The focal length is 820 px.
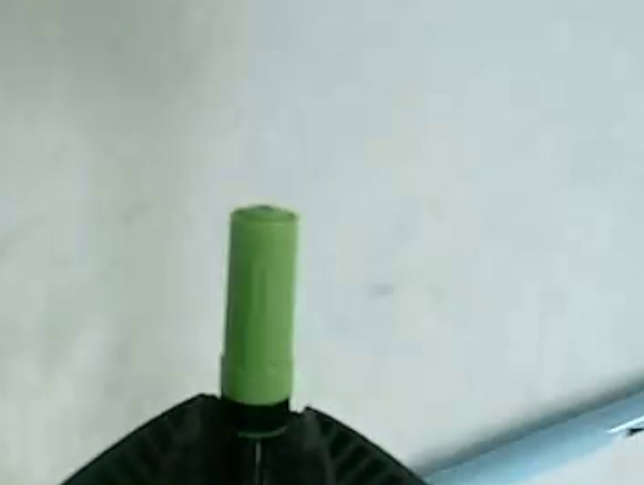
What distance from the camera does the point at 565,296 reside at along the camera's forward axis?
0.811 feet

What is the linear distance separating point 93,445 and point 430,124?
0.127 m

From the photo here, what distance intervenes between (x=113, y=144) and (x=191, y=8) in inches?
1.57

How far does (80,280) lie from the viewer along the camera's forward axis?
8.15 inches

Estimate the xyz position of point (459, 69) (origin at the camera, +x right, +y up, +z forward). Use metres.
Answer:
(0.038, 0.048, 0.235)

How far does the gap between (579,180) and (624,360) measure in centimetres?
5.8

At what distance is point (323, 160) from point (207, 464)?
0.391ft

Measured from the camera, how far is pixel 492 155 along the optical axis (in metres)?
0.239

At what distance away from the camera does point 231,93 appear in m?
0.217

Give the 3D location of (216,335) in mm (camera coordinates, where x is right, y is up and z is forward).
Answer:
(-28, -25, 216)

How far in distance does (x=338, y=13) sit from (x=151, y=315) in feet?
0.309

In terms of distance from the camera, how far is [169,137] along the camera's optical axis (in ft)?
0.697

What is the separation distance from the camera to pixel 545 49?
0.242 m

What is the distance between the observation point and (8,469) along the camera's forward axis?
203mm

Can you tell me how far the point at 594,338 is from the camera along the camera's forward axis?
250mm

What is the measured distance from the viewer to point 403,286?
0.232 m

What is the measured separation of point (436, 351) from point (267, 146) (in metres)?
0.076

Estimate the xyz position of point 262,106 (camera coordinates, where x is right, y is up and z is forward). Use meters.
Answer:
(-0.016, 0.036, 0.219)
